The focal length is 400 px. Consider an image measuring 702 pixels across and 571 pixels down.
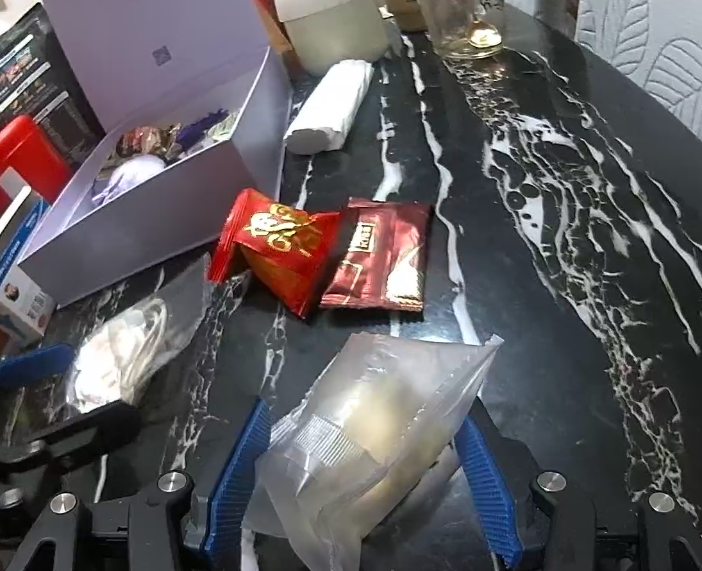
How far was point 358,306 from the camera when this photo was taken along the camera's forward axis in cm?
16.0

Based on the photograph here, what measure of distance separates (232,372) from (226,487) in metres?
0.098

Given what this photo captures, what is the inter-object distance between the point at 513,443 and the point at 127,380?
0.174 meters

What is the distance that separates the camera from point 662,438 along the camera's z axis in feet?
0.299

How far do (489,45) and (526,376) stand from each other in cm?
30.2

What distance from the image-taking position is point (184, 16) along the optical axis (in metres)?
0.304

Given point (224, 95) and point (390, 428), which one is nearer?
point (390, 428)

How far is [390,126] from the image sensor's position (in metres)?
0.260

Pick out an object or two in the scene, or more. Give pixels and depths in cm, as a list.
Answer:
- cloudy bag (371, 439): 10.2 cm
- red packet (278, 246): 17.0 cm
- box lid (159, 54): 32.7 cm
- dark red sachet (381, 257): 16.9 cm

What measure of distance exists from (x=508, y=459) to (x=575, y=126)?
21.1cm

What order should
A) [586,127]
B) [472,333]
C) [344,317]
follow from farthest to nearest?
[586,127]
[344,317]
[472,333]

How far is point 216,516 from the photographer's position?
0.066 meters

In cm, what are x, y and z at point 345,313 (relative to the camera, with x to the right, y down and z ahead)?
(-0.2, 1.2, 16.9)

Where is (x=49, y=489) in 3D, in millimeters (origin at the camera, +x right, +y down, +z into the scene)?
(-96, 63, 85)

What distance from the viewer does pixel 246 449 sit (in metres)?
0.089

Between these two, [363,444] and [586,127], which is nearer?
[363,444]

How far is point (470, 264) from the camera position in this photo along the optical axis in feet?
0.532

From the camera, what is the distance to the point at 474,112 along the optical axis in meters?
0.240
